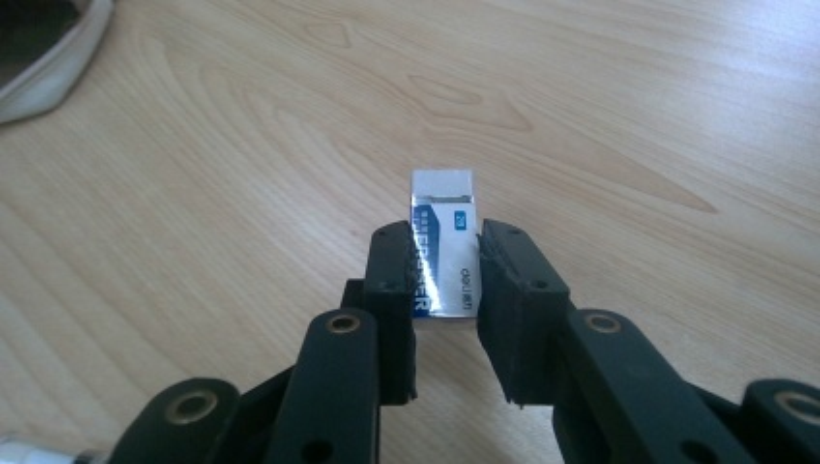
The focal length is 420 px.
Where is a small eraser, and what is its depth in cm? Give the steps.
Location: (443, 227)
Endpoints: (416, 244), (478, 244)
Size in pixels = 478 - 416 = 62 px
Actual size ≈ 1.4 cm
Distance from the camera = focal length · actual size / size in pixels = 420 · 1.4 / 62 = 9.5 cm
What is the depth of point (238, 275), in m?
0.151
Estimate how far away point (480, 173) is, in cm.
16.4
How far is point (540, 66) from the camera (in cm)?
18.8
